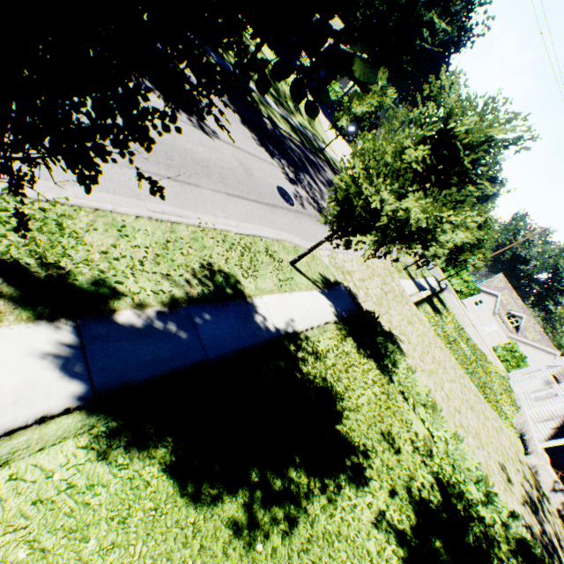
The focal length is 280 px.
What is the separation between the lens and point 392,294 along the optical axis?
16859 mm

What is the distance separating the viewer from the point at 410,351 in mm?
13078

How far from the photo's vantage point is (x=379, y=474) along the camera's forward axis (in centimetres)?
631

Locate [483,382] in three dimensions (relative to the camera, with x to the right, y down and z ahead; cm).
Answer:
(1544, 767, 2162)

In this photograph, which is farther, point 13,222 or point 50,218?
point 50,218

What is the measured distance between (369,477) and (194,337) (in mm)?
4892

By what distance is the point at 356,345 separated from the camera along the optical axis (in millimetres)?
9273

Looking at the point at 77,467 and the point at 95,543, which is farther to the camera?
the point at 77,467

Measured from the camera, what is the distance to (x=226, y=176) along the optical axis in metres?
9.10

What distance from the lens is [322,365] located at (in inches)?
292

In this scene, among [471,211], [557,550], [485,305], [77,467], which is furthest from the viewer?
[485,305]

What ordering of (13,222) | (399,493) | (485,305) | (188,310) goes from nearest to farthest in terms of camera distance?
(13,222) → (188,310) → (399,493) → (485,305)

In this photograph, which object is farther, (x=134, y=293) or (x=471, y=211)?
(x=471, y=211)

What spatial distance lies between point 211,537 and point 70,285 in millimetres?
3753

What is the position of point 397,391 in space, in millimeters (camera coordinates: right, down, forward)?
(3960, 3778, 9711)

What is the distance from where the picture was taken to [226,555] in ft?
11.5

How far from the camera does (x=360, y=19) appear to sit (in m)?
77.5

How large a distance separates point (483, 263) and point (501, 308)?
15.4 m

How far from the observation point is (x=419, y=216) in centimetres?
644

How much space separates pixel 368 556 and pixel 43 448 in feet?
17.5

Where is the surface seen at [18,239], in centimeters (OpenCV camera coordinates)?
(-348, -57, 373)

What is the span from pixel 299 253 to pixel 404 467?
6798 mm

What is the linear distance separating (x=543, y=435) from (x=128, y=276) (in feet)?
96.1
